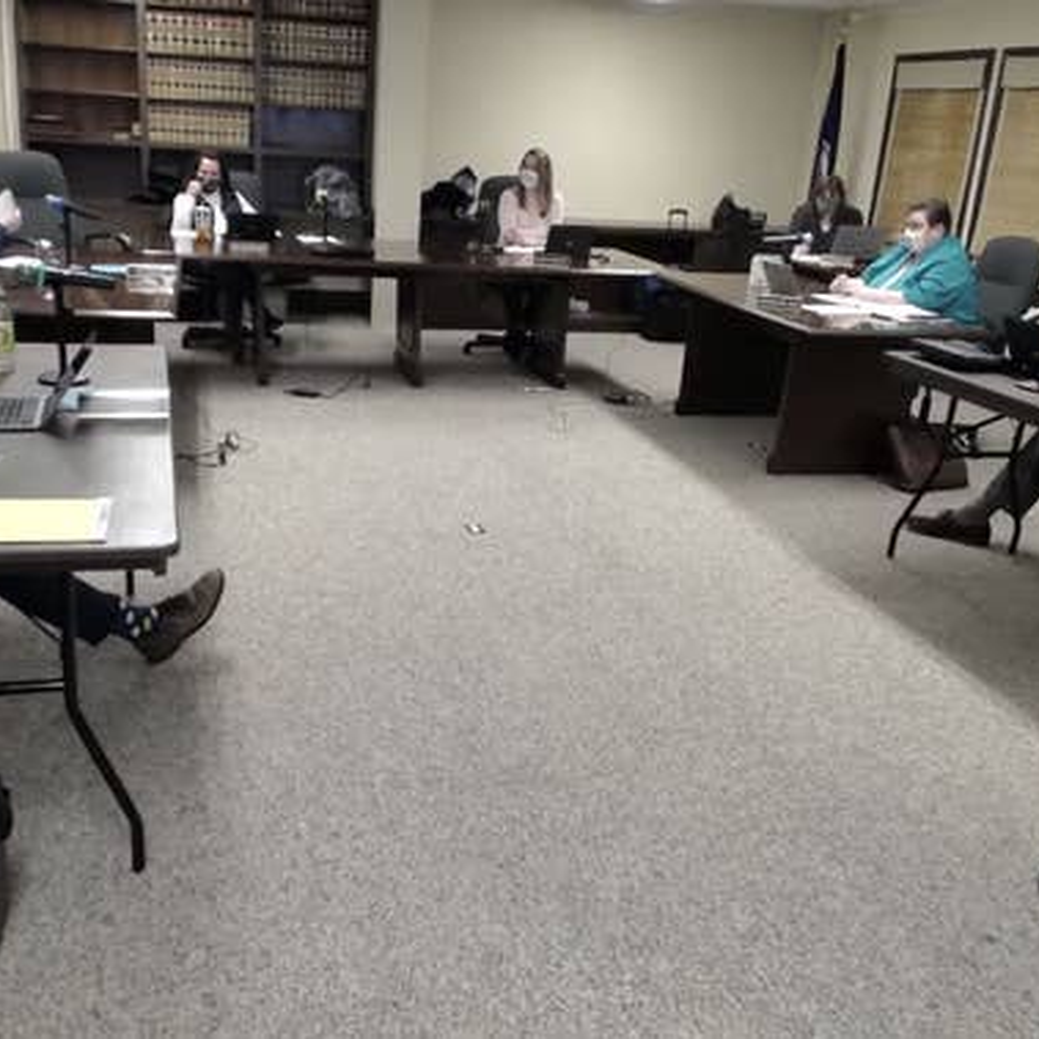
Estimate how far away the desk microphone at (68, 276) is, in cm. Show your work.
Opposite edges: (14, 274), (122, 280)
Physical size parallel to the image plane: about 25.3 cm
Size in the image = sqrt((122 - 14)^2 + (280 - 274)^2) = 108 px
Focal length: about 1180 px
Distance from the camera = focal length * physical size / size in the image = 1180 * 25.3 / 108 = 276.4 cm
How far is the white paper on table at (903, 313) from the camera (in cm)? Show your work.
Opposite edges: (871, 312), (937, 314)
Physical size parallel to the image plane: about 27.2 cm
Size in the image = sqrt((937 - 871)^2 + (314 - 312)^2) = 66 px
Distance from the camera = focal length * physical size / size in the image = 1180 * 27.2 / 66 = 486.3 cm
